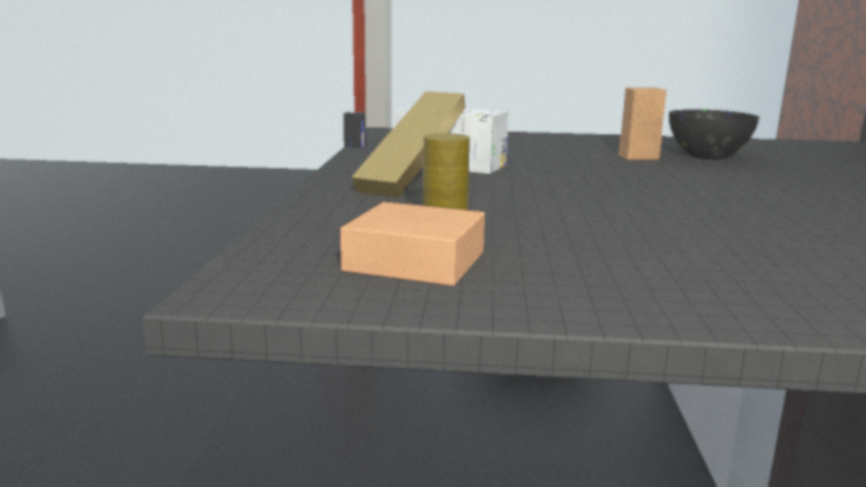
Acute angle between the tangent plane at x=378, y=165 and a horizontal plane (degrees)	23
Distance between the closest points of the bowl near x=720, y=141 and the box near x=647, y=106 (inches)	0.9
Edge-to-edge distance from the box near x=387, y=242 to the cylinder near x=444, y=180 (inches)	1.7
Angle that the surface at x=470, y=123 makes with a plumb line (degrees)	0
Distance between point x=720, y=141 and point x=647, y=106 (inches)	4.5
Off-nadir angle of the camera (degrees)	72
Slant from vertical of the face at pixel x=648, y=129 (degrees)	0
